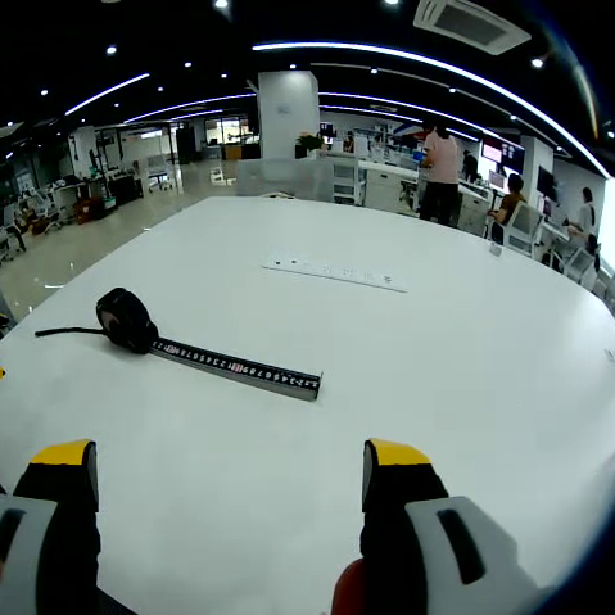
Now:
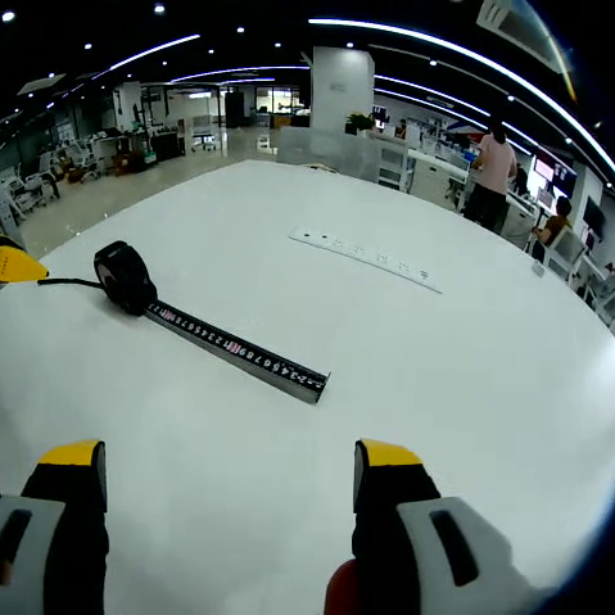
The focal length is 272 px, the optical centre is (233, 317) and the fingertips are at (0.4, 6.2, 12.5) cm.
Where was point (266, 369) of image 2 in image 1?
[268, 380]
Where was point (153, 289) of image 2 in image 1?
[154, 328]
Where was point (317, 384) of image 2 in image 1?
[313, 384]
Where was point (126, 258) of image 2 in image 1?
[128, 303]
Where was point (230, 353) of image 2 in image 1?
[234, 373]
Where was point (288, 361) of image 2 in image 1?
[285, 370]
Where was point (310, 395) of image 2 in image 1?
[309, 394]
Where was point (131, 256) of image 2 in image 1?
[132, 300]
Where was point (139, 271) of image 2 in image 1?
[141, 314]
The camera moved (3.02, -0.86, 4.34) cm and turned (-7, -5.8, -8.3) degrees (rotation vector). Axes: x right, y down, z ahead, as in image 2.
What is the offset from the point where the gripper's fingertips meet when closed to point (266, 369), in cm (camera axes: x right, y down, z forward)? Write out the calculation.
Match in image 1: (268, 380)
Lens distortion: small
Without the rotation = (268, 380) rotated by (7, 5.8, 8.3) degrees = (288, 353)
Parallax in x = 288 - 266 = 22 px
Pixels from centre = 288 - 233 = 55 px
Depth = (focal length * move right - pixels from centre * move ahead) / parallax = (272 * 3.02 - 55 * 4.34) / 22 = (821.44 - 238.7) / 22 = 582.74 / 22 = 26.5 cm
Right of the camera = (x - centre x) * depth / focal length = (266 - 233) * 26.5 / 272 = 3.2 cm
Down from the camera = (y - centre y) * depth / focal length = (369 - 317) * 26.5 / 272 = 5.1 cm
Offset = (right, down, depth) - fingertips = (3.2, 5.1, 26.5) - (0.4, 6.2, 12.5) = (2.8, -1.1, 14.0) cm
Would closing now pinch that exact spot? no
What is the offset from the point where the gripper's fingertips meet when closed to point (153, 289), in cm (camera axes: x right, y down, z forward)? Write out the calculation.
Match in image 1: (154, 328)
Lens distortion: small
Without the rotation = (154, 328) rotated by (7, 5.8, 8.3) degrees = (184, 286)
Parallax in x = 184 - 153 = 31 px
Pixels from centre = 184 - 233 = -49 px
Depth = (focal length * move right - pixels from centre * move ahead) / parallax = (272 * 3.02 - (-49) * 4.34) / 31 = (821.44 - (-212.66)) / 31 = 1034.1 / 31 = 33.4 cm
Right of the camera: about -10.2 cm
Down from the camera: about -3.6 cm
Offset = (right, down, depth) - fingertips = (-10.2, -3.6, 33.4) - (0.4, 6.2, 12.5) = (-10.6, -9.8, 20.9) cm
Would closing now pinch that exact spot? no
